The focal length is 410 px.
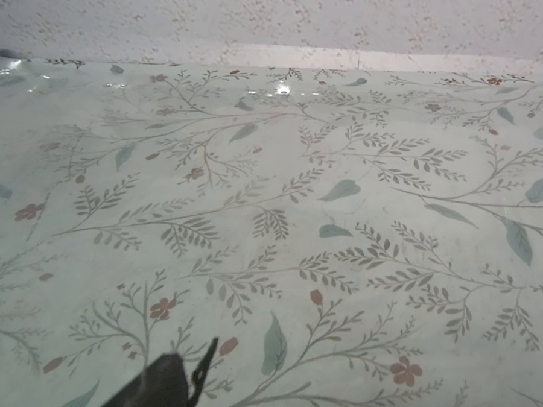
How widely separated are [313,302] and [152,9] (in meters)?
0.42

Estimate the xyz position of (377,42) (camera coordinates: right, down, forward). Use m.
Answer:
(0.129, -0.185, 0.469)

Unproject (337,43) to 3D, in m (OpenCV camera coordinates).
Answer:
(0.082, -0.185, 0.485)

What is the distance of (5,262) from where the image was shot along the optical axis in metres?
0.31

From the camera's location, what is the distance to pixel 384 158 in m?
0.33

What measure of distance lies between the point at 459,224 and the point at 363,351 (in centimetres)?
10.8

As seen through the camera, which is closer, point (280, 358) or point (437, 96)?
point (280, 358)

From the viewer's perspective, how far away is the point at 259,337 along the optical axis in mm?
235

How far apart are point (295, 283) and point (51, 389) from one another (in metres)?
0.12

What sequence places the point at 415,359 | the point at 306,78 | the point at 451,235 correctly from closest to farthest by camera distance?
1. the point at 415,359
2. the point at 451,235
3. the point at 306,78

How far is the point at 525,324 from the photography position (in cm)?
20.3

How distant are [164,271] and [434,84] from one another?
30.7 centimetres

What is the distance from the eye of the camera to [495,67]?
0.43 metres

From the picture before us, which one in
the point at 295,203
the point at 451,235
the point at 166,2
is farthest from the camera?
the point at 166,2

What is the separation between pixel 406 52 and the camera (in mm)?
464

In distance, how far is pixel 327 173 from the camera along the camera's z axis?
324 millimetres

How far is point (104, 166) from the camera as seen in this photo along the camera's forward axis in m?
0.37

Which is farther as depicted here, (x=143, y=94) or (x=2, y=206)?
(x=143, y=94)

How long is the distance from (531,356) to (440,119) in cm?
22.3

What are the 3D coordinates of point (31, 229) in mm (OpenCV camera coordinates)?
(-152, 13, 330)

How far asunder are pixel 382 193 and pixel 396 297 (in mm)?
87

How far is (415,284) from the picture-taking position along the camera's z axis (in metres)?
0.24

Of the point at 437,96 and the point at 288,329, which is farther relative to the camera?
the point at 437,96
